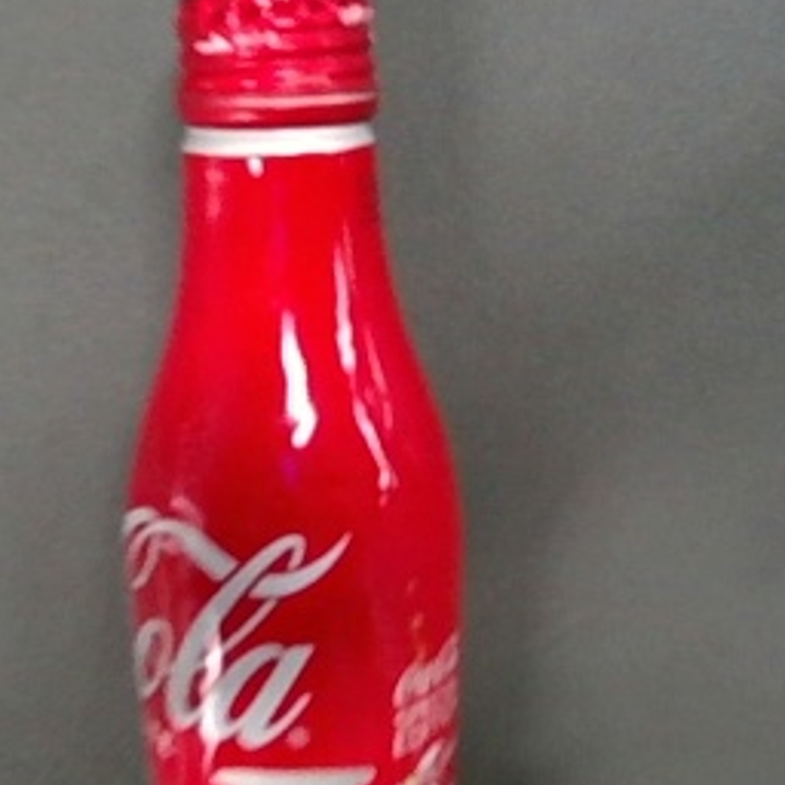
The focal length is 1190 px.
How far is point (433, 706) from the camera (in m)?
0.167
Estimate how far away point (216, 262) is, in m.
0.152
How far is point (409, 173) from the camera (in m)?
0.191
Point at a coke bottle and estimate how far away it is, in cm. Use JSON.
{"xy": [283, 458], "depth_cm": 15.0}
